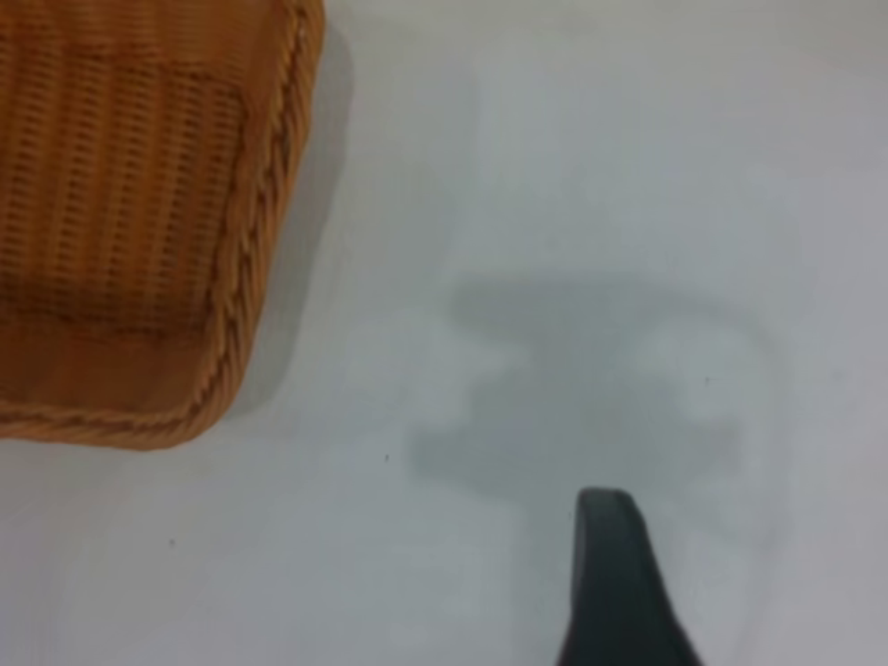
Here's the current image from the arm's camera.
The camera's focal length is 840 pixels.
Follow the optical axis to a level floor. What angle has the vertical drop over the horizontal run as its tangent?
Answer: 87 deg
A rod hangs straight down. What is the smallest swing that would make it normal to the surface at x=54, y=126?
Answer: 4 deg
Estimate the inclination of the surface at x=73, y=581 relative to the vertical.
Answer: 90 deg
